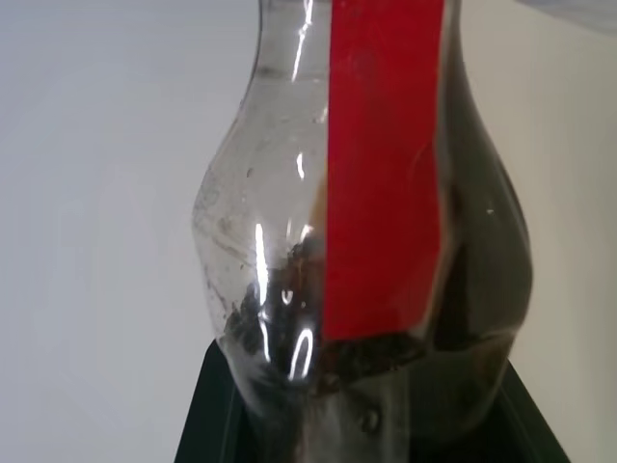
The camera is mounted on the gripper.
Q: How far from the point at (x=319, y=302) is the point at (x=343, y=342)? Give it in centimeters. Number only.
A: 1.4
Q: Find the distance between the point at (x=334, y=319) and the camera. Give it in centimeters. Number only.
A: 7.2
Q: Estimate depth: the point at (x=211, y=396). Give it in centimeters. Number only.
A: 6.6
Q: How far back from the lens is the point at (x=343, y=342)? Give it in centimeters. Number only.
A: 6.4
